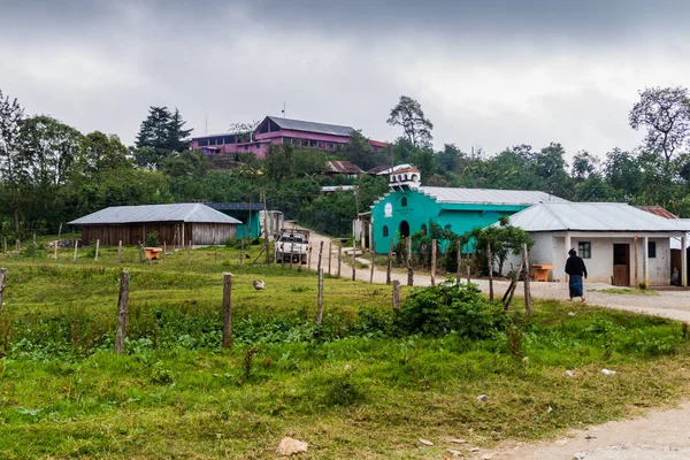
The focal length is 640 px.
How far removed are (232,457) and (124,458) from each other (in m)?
1.06

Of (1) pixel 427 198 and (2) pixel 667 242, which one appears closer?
(2) pixel 667 242

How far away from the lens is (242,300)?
57.1ft

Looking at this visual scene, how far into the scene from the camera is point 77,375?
9086 millimetres

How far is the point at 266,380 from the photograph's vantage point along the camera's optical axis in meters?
9.28

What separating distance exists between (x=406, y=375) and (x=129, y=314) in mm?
7884

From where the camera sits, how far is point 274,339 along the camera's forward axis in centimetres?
1193

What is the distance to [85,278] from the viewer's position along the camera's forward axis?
2444 cm

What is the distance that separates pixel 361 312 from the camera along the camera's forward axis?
1361cm

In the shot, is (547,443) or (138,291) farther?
(138,291)

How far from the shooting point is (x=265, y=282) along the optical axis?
2347cm

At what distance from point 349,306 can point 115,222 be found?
37902mm

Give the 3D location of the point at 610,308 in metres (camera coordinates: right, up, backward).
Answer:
(6.58, -1.96, -15.82)

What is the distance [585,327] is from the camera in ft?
44.8

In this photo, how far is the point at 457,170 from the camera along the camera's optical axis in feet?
258

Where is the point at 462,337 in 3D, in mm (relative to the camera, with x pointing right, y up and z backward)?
(2127, -1940, -11500)

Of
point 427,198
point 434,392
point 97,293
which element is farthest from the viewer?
point 427,198

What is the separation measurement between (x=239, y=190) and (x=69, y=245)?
54.4 ft

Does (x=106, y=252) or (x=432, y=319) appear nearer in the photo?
(x=432, y=319)

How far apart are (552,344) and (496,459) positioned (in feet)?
19.1

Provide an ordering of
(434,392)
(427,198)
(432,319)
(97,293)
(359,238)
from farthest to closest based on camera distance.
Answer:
(359,238), (427,198), (97,293), (432,319), (434,392)

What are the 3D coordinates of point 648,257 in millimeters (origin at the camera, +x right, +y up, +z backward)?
(14458, -1289, -30406)

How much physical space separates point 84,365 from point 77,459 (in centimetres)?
357
